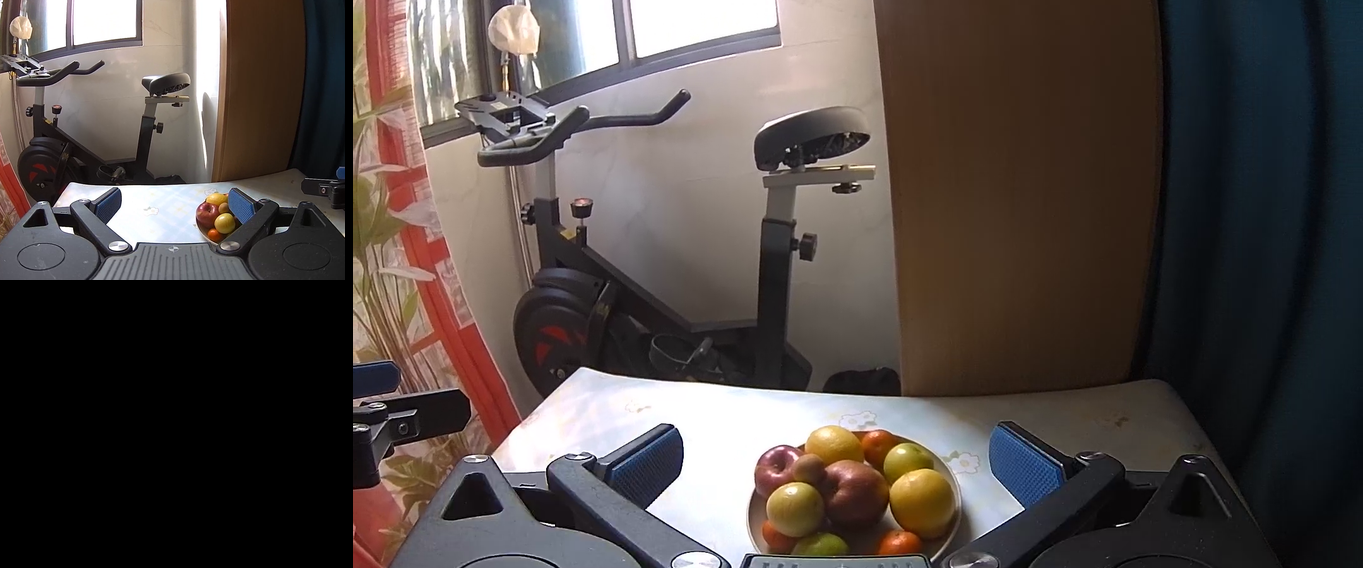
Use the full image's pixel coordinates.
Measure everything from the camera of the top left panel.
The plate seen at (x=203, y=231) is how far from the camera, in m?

Looks like 0.430 meters.

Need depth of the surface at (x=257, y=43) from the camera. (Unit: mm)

Approximately 456 millimeters.

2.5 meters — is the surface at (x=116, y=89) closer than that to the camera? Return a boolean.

true

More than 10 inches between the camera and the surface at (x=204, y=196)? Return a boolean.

true

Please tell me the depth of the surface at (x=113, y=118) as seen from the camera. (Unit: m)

I'd estimate 1.126 meters.

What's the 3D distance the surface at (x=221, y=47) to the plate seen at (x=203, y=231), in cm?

It comes to 52.7 centimeters.

